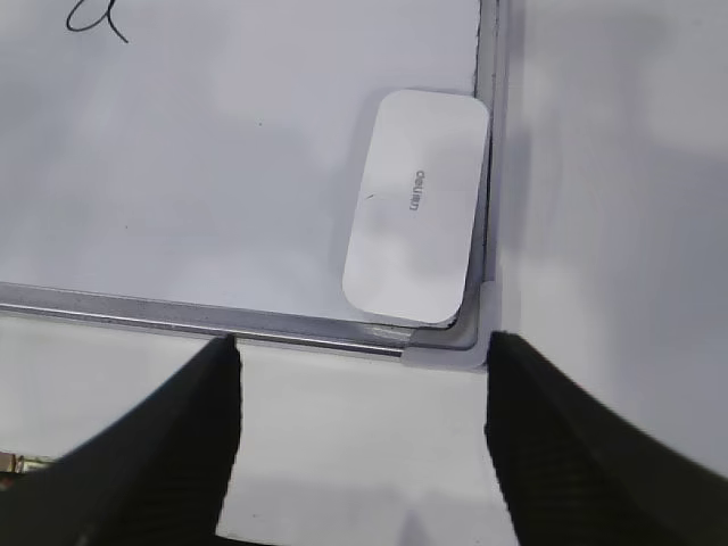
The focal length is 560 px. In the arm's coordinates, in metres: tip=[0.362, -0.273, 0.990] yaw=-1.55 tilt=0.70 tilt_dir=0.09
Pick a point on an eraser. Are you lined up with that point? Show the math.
Eraser: pixel (414, 206)
Where the gripper would land if it went straight down: (376, 391)
Error right in the picture ≈ 0.023 m
Error up in the picture ≈ 0.094 m
Picture right, in the arm's axes = (cos(yaw), sin(yaw)) = (cos(-1.55), sin(-1.55)) = (0.021, -1.000)
Picture up, in the arm's axes = (-sin(yaw), cos(yaw)) = (1.000, 0.021)
Move = error right × picture right + error up × picture up = 0.023 × (0.021, -1.000) + 0.094 × (1.000, 0.021) = (0.094, -0.021) m
Target = tip + move = (0.362, -0.273) + (0.094, -0.021) = (0.456, -0.294) m
Distance to move = √(0.094² + (-0.021)²) = 0.096 m
Lined up (within 0.02 m)? 0.096 ≥ 0.02, so no
